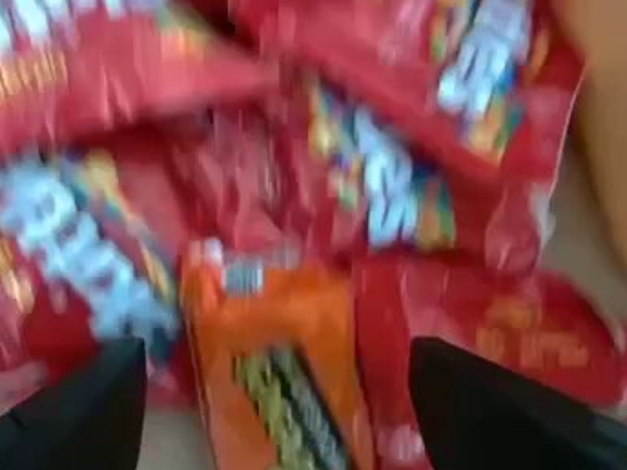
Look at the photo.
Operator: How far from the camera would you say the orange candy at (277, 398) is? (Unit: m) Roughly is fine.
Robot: 0.11 m.
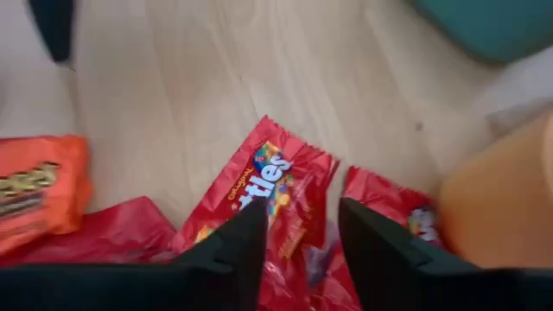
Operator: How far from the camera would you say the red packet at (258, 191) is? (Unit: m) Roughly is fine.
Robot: 0.14 m.
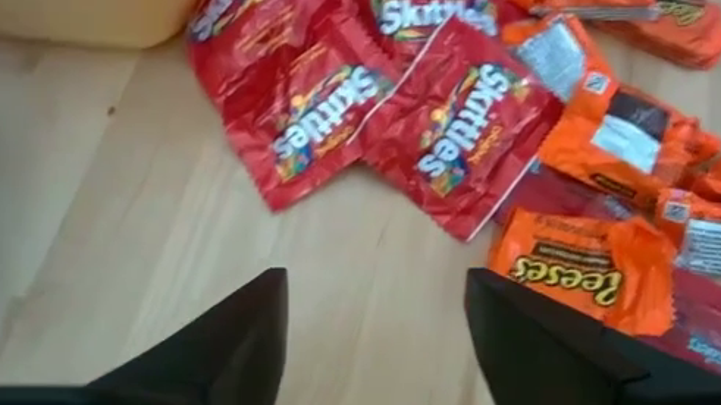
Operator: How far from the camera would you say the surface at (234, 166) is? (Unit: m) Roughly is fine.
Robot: 0.22 m.
